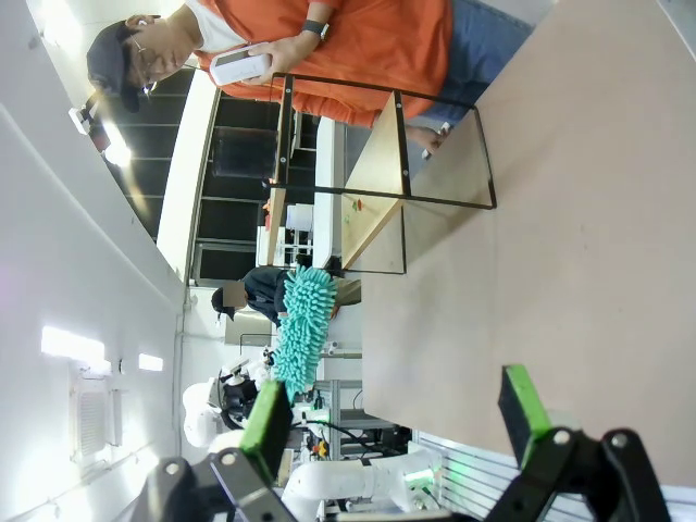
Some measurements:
Operator: From the camera's point of view, is the spot at <46, 387> or the shelf seen at <375, 175> farther away?
Robot: spot at <46, 387>
Operator: closest to cam between the spot at <388, 204> and the spot at <455, 193>?
Robot: spot at <388, 204>
Operator: Find the distance between the spot at <599, 151> and the camera. [centimetres]
Robot: 35.6
Operator: Checking: how far is the spot at <138, 161> from my camera right now? [centimetres]
Robot: 489.9
Operator: Where along the depth axis is the spot at <415, 383>, counting from the camera? [centimetres]
Robot: 83.9
Operator: What depth would a depth sensor at the camera report for the spot at <248, 199>? [centimetres]
Robot: 534.0
Operator: Find the distance between the spot at <388, 204> and the shelf seen at <375, 175>. [centimetres]
Robot: 6.7
